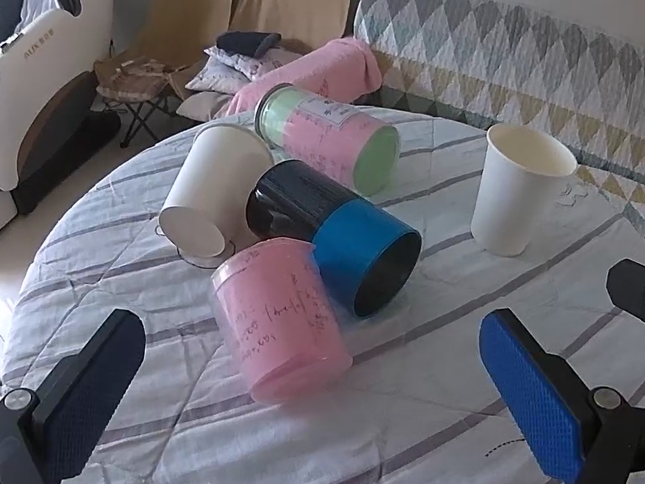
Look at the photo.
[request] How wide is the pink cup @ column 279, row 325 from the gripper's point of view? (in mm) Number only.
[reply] 54
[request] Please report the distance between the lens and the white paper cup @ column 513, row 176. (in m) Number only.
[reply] 0.248
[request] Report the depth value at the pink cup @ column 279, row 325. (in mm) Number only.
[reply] 181
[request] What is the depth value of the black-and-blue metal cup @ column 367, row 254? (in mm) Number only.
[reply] 220
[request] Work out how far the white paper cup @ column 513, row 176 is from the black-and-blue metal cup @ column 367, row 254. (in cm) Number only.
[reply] 11.8
